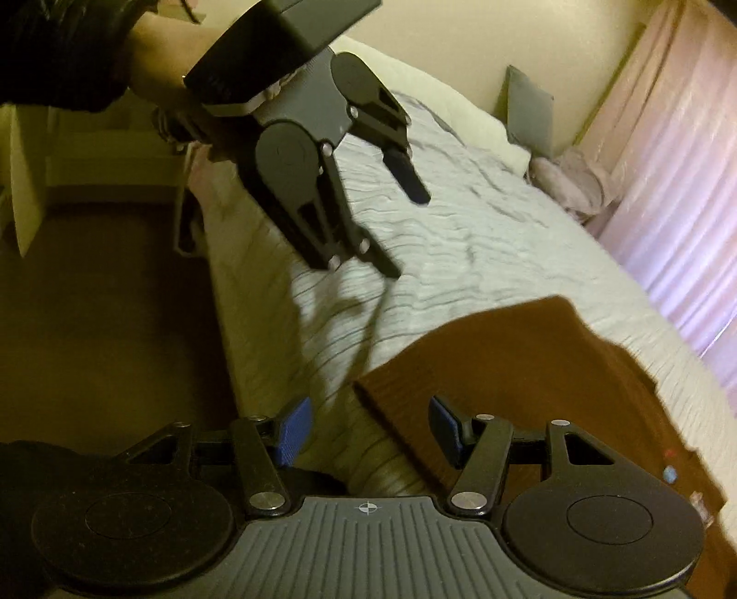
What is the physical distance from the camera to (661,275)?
1.427m

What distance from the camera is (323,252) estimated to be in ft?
0.553

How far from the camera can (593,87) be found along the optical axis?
150.4 cm

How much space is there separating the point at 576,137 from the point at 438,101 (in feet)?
4.350

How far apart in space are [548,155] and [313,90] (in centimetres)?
196.3

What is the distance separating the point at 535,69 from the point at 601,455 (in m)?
2.064

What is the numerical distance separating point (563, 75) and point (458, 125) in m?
1.005

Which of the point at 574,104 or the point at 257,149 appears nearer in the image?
the point at 257,149

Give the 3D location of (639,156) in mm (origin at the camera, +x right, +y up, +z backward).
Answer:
(1638, 1007, -1452)

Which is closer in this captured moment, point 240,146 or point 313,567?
point 313,567

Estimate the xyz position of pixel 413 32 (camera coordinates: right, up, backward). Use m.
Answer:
(0.170, 1.216, -1.064)

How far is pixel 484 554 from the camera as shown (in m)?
0.043

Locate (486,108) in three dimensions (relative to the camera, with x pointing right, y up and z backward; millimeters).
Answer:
(576, 1083, -1440)

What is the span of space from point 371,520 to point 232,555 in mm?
25

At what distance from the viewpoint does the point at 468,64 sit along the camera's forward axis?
124.0cm

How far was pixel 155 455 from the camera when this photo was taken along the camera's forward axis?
0.071 metres

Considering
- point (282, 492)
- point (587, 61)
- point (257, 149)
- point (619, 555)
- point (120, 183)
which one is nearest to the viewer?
point (619, 555)

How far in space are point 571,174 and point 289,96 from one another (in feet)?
6.958

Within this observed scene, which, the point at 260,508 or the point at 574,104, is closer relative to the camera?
the point at 260,508

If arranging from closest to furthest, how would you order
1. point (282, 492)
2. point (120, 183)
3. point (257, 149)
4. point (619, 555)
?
1. point (619, 555)
2. point (282, 492)
3. point (257, 149)
4. point (120, 183)

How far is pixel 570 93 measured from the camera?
150.6 cm

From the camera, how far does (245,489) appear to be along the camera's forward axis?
0.059 metres

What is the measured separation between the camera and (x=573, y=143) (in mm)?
1806
